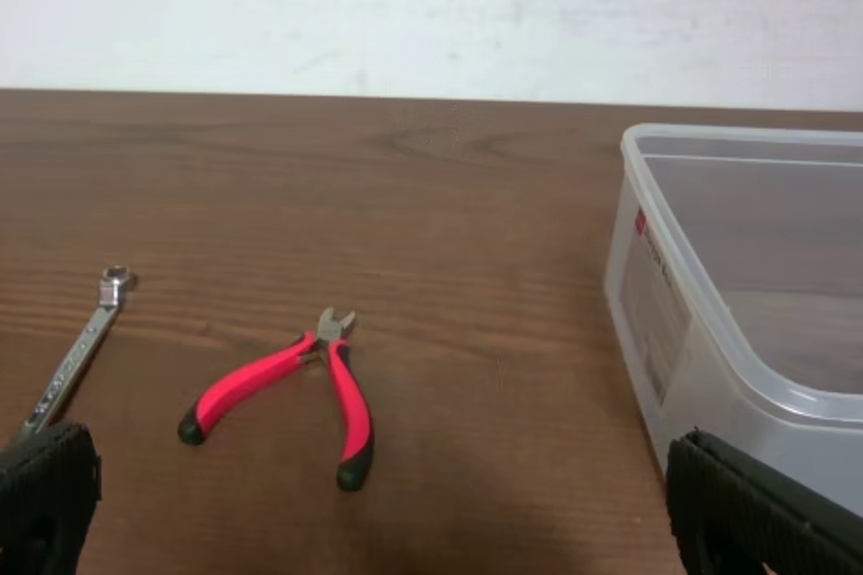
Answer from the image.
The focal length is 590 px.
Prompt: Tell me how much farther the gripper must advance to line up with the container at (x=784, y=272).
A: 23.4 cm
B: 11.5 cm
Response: A

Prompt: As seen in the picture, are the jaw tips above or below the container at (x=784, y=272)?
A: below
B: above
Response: A

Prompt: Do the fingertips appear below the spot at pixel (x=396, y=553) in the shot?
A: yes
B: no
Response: B

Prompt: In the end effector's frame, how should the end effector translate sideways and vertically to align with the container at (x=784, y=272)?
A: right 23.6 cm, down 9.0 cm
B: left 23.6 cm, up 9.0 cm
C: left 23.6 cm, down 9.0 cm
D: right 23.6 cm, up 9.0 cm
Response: A

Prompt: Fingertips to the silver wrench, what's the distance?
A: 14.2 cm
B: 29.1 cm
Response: B

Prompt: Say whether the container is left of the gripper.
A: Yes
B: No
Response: B

